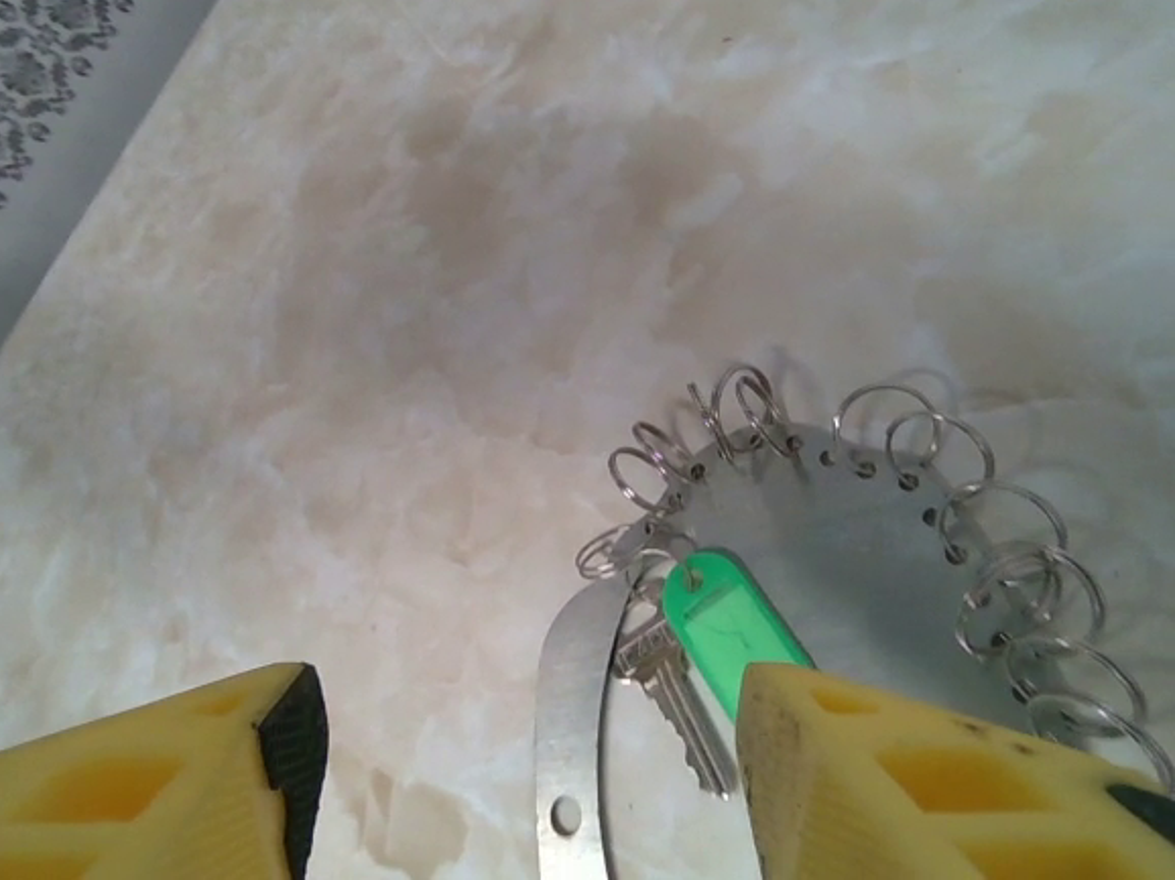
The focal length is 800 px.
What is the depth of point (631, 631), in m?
0.209
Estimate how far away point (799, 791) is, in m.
0.074
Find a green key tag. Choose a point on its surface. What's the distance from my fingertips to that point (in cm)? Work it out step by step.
Where the fingertips would meet: at (530, 702), depth: about 9.3 cm
Green key tag: at (720, 614), depth: about 19.2 cm
Ahead = object depth - fingertip depth = 19.2 - 9.3 = 9.9 cm
Right of the fingertips: about 4.6 cm
Down from the fingertips: about 1.6 cm
Total distance = sqrt(ahead^2 + right^2 + down^2) = sqrt(9.9^2 + 4.6^2 + 1.6^2) = 11.0 cm
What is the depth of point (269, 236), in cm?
40.7
